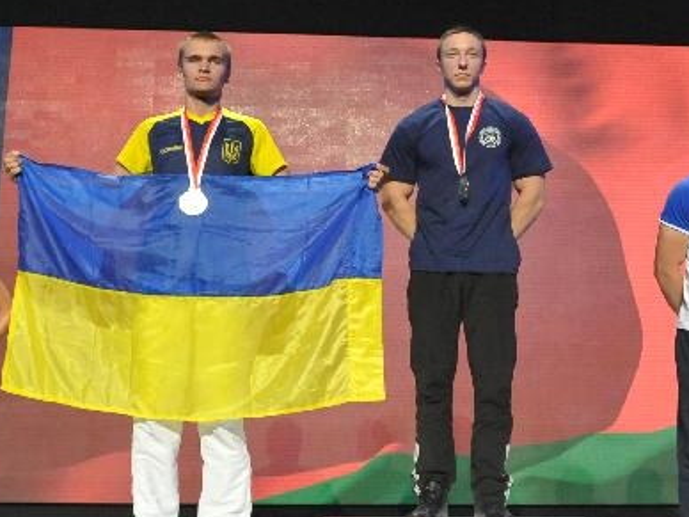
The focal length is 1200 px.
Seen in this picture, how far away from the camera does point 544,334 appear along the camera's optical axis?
6.16 m

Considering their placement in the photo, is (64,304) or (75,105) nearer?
(64,304)

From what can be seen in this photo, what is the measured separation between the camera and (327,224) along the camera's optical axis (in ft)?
13.2

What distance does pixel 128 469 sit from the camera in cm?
612

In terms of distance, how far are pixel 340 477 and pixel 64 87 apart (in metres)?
2.47

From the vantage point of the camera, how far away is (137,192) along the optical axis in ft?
13.1

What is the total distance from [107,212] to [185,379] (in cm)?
62

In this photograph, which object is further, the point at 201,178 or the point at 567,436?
the point at 567,436

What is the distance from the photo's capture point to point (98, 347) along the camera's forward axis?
3.95 m

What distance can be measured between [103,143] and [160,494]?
117 inches

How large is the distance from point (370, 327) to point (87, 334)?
0.90 m

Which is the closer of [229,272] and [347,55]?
[229,272]

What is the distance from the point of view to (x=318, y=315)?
3.97 metres

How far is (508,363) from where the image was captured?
12.2ft

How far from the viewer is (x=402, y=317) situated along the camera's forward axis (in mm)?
6145

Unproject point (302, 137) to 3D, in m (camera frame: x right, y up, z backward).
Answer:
(-0.22, 0.64, -6.33)

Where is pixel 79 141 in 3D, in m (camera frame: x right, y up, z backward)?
(-1.36, 0.61, -6.35)

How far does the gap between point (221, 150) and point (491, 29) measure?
288 centimetres

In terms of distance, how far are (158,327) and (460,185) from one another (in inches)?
41.9

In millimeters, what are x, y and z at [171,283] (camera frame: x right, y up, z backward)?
(-553, -78, -3944)

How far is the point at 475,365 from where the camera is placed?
12.2 ft
